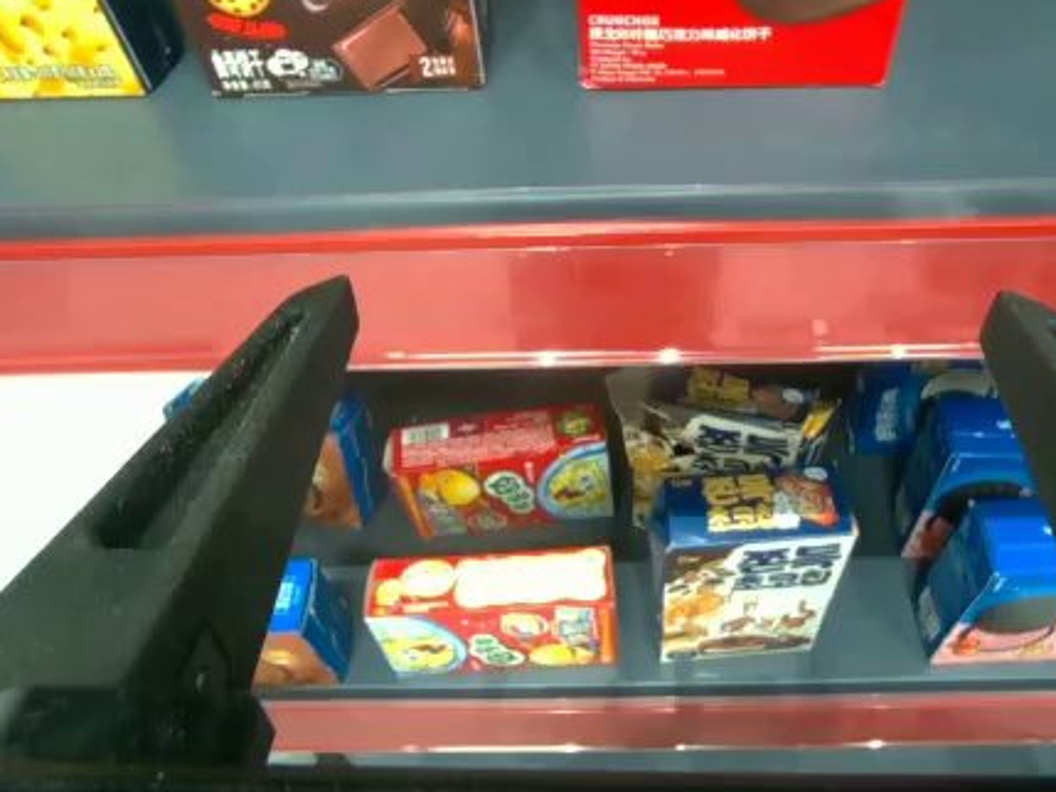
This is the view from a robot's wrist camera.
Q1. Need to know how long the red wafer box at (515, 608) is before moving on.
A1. 14.1 cm

